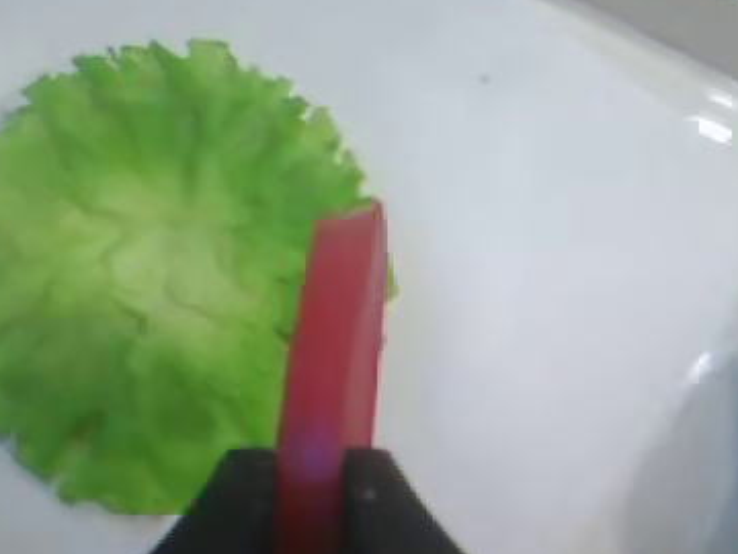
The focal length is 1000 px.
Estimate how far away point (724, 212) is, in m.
0.279
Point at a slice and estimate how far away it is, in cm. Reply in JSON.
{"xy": [331, 374], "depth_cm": 11.5}
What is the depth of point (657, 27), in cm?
28.0
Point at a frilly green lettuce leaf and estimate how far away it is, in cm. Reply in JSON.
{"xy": [130, 323], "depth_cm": 24.9}
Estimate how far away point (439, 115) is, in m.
0.278
